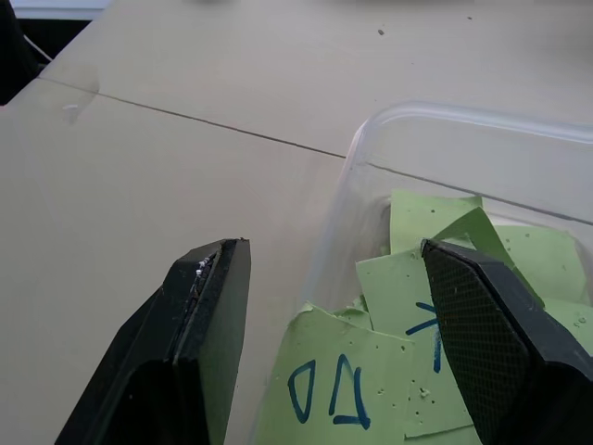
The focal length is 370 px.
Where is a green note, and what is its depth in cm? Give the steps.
Pixel: (340, 377)
Opposite edges: (272, 373), (406, 389)
Size in the image = √((406 − 272)² + (389 − 373)²) = 135 px
Real size ≈ 5.2 cm
Depth = focal length × real size / size in the image = 370 × 5.2 / 135 = 14.3 cm
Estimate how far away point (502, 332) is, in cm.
6.3
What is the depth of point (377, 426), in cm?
13.2
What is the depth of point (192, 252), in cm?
8.7
